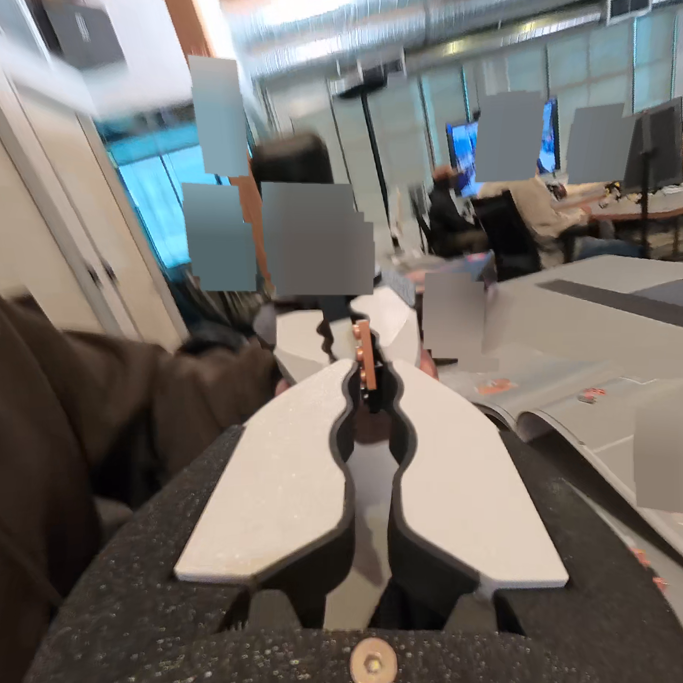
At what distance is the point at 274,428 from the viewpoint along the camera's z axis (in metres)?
0.094

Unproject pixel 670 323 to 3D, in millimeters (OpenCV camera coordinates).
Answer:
(383, -18, 432)

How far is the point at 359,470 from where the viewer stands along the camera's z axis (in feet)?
1.118

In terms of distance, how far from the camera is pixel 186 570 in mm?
62

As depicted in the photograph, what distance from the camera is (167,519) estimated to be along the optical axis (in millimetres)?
71

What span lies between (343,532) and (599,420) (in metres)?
0.253

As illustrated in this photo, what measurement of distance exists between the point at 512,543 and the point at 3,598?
0.323 m

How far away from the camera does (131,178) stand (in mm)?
4877

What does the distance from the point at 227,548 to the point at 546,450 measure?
29.3 centimetres

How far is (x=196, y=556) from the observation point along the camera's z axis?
6.4 cm

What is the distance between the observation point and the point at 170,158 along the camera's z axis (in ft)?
16.493

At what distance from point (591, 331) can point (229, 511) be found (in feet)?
1.718

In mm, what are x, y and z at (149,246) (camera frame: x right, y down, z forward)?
(-1845, -879, 4181)

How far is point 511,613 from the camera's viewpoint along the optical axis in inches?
2.11

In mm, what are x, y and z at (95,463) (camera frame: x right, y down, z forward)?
(-216, 112, 359)

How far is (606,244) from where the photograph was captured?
6.880 ft
